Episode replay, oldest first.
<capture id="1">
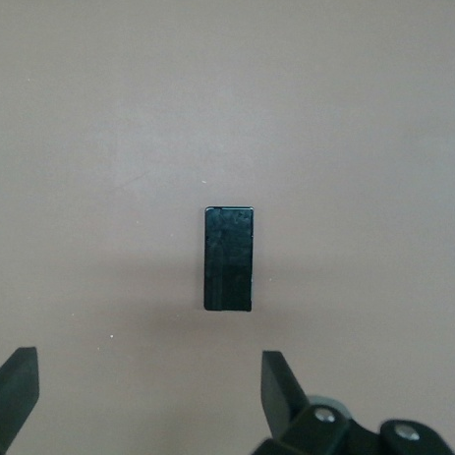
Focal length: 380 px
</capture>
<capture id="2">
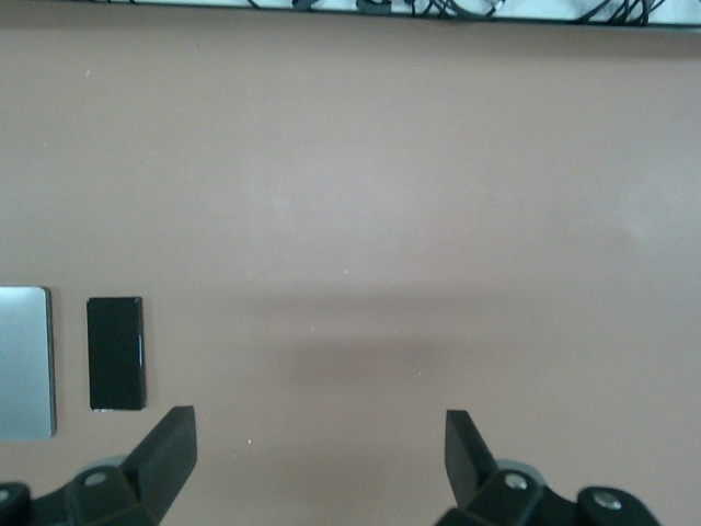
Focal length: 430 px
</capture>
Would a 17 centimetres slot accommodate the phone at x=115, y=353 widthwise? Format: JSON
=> {"value": true}
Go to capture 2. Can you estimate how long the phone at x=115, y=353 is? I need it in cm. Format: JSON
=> {"value_cm": 15.8}
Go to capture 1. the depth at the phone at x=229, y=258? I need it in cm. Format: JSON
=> {"value_cm": 57.1}
